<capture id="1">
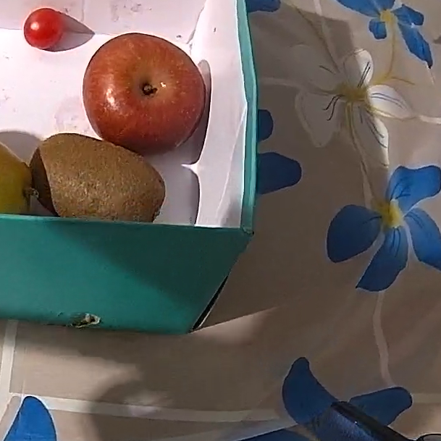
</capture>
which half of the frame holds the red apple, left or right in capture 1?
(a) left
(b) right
a
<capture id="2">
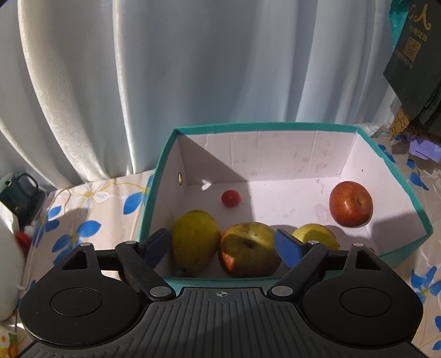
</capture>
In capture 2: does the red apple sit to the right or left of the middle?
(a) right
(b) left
a
